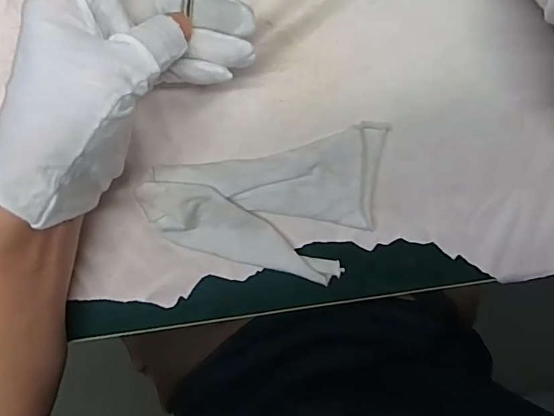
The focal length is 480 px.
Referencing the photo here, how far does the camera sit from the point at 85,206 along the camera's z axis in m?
0.229

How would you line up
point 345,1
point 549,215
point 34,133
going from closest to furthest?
point 34,133
point 345,1
point 549,215

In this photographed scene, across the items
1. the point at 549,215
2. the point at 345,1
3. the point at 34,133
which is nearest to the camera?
the point at 34,133

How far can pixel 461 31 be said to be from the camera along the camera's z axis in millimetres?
265

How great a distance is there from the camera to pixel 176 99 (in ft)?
0.876

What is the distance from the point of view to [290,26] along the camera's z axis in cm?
25.8

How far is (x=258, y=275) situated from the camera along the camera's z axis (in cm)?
29.3

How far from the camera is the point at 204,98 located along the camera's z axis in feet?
0.878

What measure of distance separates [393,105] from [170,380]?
38.7cm

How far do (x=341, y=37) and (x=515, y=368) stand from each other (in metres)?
0.474

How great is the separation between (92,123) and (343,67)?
144mm

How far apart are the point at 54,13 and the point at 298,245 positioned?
0.172 meters

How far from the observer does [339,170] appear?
27.6 centimetres

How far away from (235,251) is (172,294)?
0.162 feet

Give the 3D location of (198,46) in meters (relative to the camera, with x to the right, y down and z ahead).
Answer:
(-0.037, -0.075, 0.221)

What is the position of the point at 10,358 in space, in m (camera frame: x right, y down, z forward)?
(-0.138, 0.078, 0.246)

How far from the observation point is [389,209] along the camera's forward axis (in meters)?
0.284

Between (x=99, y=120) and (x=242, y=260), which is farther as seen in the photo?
(x=242, y=260)

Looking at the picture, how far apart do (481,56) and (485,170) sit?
0.066m

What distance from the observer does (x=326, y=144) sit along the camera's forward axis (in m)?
0.273

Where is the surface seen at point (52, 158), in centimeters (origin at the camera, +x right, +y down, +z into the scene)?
(-9.0, -2.0, 19.2)

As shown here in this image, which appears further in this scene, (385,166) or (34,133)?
(385,166)

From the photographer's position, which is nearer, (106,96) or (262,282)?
(106,96)
